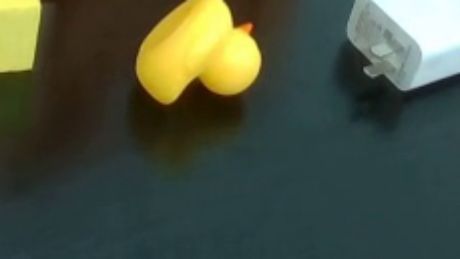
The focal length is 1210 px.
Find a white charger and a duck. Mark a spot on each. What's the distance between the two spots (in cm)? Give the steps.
White charger: at (420, 29), depth: about 55.7 cm
Duck: at (195, 43), depth: about 52.0 cm
Difference across the image: about 10.4 cm
Depth difference = 55.7 - 52.0 = 3.7 cm
Straight-line distance = sqrt(difference across the image^2 + depth difference^2) = sqrt(10.4^2 + 3.7^2) = 11.0 cm
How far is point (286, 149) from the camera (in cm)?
52.1
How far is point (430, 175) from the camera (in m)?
0.52
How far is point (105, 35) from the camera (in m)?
0.56
